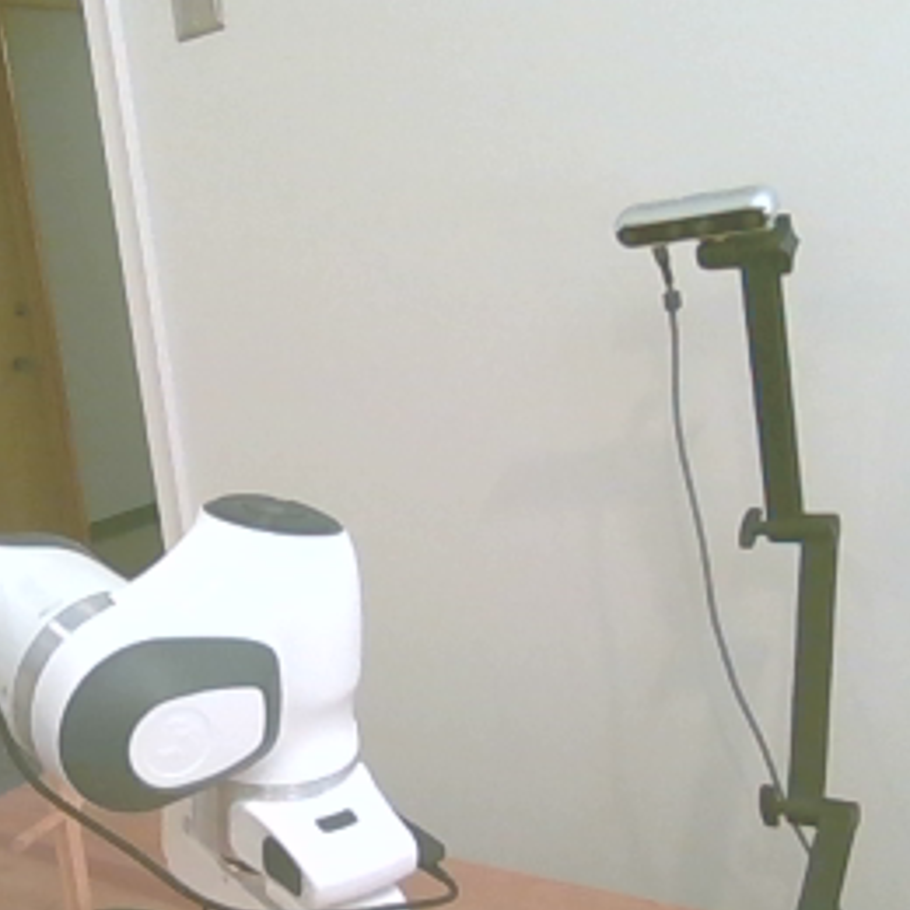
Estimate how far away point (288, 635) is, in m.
0.642
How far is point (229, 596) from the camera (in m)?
0.627
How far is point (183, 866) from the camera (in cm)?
80.5
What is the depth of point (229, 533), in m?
0.635
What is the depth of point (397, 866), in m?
0.667
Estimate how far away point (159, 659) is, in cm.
60.0
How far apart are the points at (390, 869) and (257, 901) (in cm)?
9.8
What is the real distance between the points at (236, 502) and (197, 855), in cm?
23.0
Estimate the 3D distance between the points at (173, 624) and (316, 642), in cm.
7.5
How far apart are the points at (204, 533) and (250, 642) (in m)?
0.056
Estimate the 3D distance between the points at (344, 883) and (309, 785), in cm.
5.3
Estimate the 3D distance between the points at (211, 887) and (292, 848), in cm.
13.1
